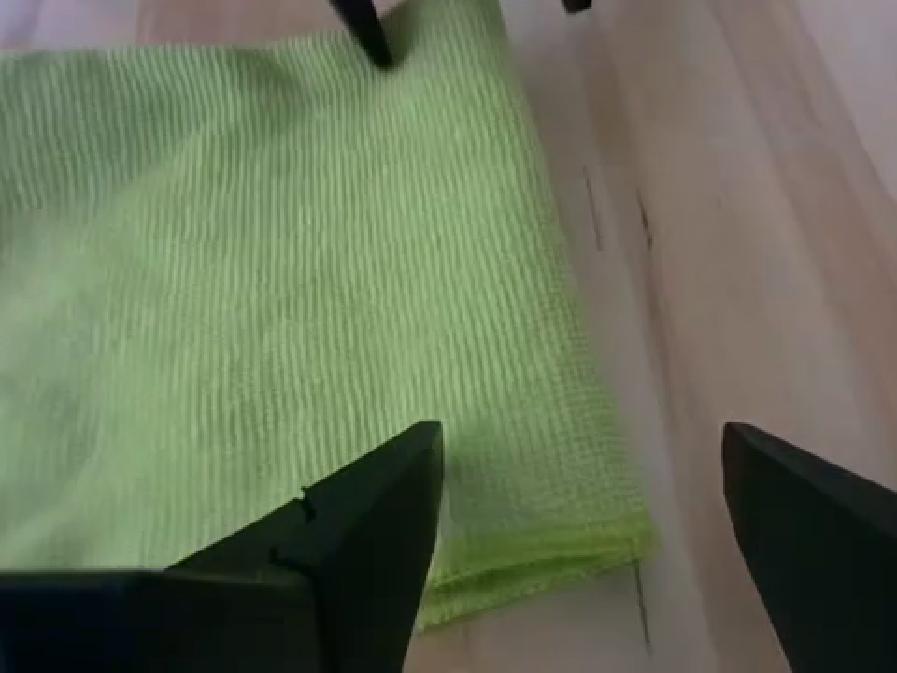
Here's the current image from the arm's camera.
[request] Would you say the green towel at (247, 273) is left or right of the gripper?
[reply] Left.
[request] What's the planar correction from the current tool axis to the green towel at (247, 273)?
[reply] Left: 7.1 centimeters, up: 2.5 centimeters.
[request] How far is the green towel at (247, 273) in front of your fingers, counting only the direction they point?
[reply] 3.1 centimeters.
